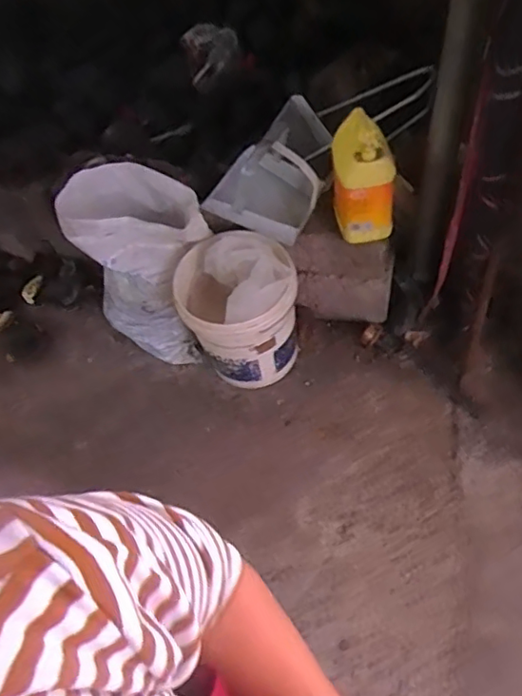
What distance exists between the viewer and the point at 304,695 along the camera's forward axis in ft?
1.277

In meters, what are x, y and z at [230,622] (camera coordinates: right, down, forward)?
(-0.021, 0.190, 0.406)

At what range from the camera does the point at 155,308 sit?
1689 millimetres

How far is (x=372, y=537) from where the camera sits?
1441 millimetres

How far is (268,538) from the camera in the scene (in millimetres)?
1462

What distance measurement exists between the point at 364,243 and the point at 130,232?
608mm

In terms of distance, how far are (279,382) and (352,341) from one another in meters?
0.259

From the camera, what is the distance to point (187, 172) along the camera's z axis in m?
1.841

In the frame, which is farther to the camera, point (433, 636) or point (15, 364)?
point (15, 364)

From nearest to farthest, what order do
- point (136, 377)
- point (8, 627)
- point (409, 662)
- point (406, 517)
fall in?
point (8, 627)
point (409, 662)
point (406, 517)
point (136, 377)

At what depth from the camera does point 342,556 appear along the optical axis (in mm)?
1425

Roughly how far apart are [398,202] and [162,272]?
0.694m

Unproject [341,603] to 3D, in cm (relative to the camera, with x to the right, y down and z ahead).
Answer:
(18.9, 59.8, 136.5)

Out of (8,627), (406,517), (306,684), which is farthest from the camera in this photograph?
(406,517)

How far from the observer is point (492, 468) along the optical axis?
149.4cm

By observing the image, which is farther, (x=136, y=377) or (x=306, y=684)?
(x=136, y=377)

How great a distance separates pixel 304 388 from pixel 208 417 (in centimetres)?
28.9

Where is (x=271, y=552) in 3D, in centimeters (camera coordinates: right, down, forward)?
(2.6, 50.3, 144.2)

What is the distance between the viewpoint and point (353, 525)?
4.810 ft

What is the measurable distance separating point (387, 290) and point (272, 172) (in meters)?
0.473

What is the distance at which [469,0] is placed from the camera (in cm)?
111.5

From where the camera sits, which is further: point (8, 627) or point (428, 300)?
point (428, 300)

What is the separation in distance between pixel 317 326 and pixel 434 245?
1.356 feet
